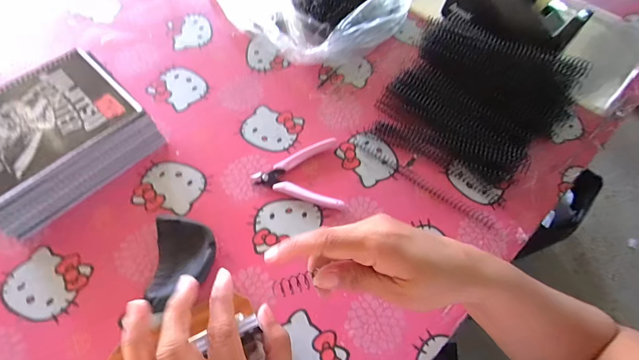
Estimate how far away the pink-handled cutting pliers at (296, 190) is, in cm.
43.6
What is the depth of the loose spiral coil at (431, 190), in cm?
44.7
